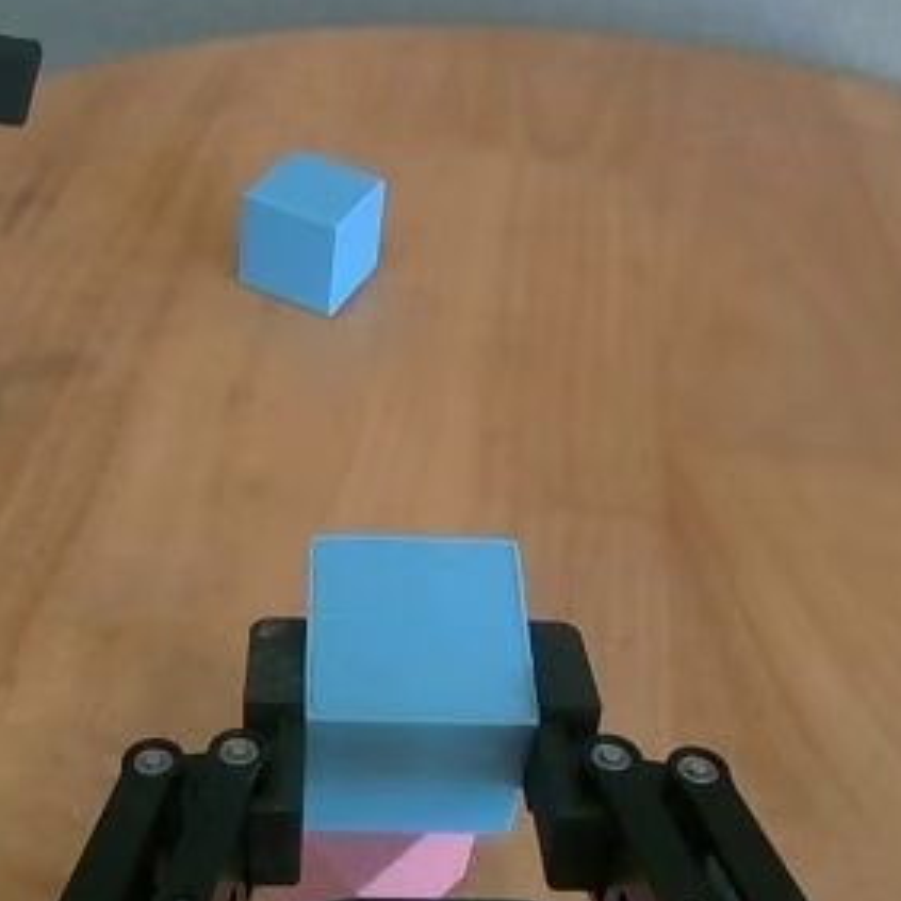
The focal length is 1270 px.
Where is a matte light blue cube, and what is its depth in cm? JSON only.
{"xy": [423, 694], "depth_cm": 15.6}
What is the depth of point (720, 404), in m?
0.336
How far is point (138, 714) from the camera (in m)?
0.248
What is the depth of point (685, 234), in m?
0.400
